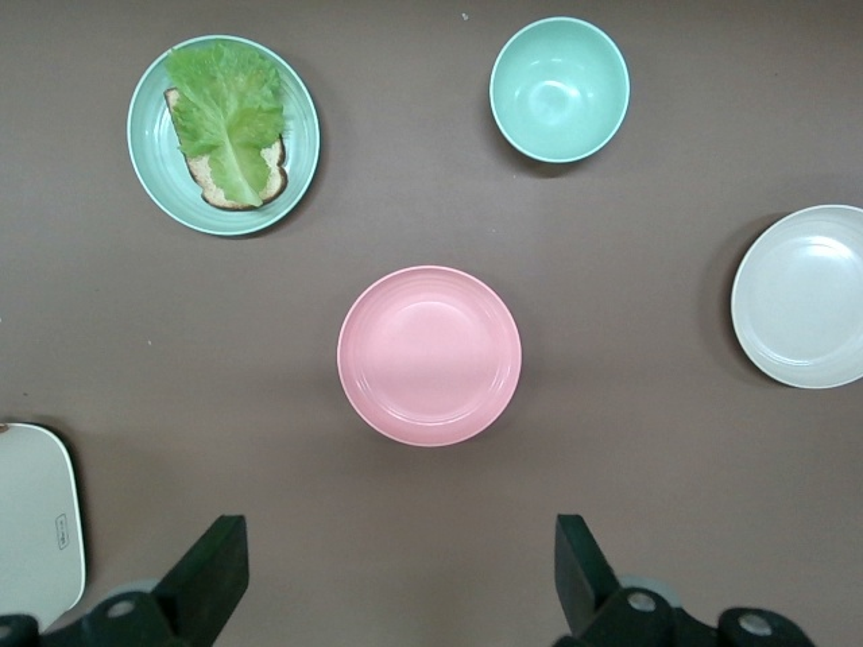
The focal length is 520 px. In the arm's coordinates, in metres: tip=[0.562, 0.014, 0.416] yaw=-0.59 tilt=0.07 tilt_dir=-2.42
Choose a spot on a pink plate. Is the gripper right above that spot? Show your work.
Pink plate: pixel (429, 353)
Spot straight below the gripper: (433, 326)
Error right in the image ≈ -0.005 m
Error up in the image ≈ -0.030 m
Image right, in the arm's axes = (cos(yaw), sin(yaw)) = (cos(-0.59), sin(-0.59)) = (0.831, -0.556)
Image up, in the arm's axes = (-sin(yaw), cos(yaw)) = (0.556, 0.831)
Move = error right × image right + error up × image up = -0.005 × (0.831, -0.556) + (-0.030) × (0.556, 0.831) = (-0.021, -0.022) m
New position = tip + move = (0.562, 0.014) + (-0.021, -0.022) = (0.541, -0.008) m
Distance to move = √((-0.021)² + (-0.022)²) = 0.030 m
Lined up (within 0.02 m)? 0.030 ≥ 0.02, so no
